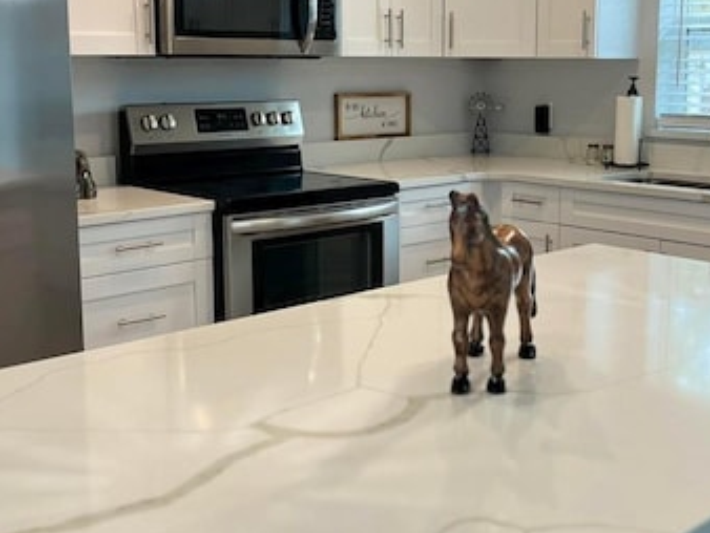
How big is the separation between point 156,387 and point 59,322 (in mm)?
1504

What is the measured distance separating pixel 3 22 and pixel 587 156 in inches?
110

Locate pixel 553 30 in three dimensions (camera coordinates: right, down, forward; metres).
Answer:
(0.88, -1.05, 4.23)

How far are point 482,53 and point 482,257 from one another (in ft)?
10.5

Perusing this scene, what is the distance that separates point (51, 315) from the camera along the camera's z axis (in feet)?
9.21

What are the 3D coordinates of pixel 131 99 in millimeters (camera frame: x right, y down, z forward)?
(-840, -633, 3747)

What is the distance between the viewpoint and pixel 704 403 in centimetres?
131

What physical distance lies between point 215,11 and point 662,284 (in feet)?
6.88

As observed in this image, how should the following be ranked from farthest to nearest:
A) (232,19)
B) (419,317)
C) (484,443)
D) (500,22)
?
(500,22) → (232,19) → (419,317) → (484,443)

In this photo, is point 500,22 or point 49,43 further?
point 500,22

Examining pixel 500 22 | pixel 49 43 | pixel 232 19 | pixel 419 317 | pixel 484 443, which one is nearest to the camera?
pixel 484 443

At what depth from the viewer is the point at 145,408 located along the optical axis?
1.35 metres

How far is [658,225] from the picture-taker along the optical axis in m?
3.65

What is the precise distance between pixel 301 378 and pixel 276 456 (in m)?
0.29

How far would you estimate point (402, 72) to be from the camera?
4641mm

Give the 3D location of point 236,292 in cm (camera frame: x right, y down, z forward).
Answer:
(-39, 8, 330)

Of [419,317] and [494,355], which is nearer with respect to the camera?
[494,355]

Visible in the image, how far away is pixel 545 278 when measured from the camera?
6.81ft

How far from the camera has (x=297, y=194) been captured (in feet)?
11.2

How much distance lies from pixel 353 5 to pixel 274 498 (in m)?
3.18

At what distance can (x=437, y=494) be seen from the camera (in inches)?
41.7

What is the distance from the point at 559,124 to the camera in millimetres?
4717
